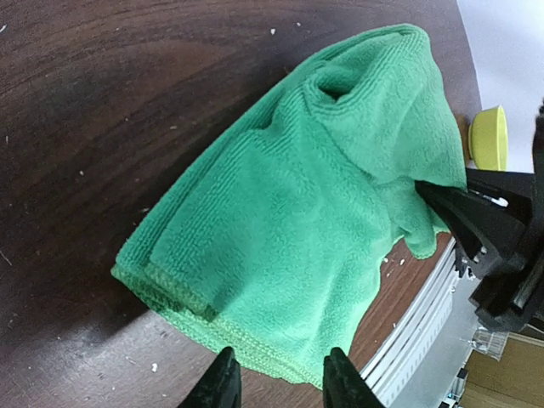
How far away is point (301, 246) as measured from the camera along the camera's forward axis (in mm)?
133

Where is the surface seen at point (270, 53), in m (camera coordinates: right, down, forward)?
(-0.004, -0.083, 0.135)

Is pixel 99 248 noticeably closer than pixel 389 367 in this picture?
Yes

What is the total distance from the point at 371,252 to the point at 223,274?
0.299 feet

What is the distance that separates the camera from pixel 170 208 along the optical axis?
0.105 m

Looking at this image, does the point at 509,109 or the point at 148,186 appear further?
the point at 509,109

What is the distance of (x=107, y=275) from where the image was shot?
100 mm

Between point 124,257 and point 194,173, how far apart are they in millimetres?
43

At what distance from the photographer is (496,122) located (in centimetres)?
30.0

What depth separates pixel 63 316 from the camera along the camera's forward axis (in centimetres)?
8.8

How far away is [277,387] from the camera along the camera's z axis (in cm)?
16.7

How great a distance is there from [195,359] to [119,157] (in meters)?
0.103

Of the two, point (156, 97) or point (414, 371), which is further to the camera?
point (414, 371)

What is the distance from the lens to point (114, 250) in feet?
0.332

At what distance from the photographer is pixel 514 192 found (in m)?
0.118

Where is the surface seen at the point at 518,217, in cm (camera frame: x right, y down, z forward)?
(13.6, 0.3, 12.3)

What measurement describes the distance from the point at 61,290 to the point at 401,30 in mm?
181
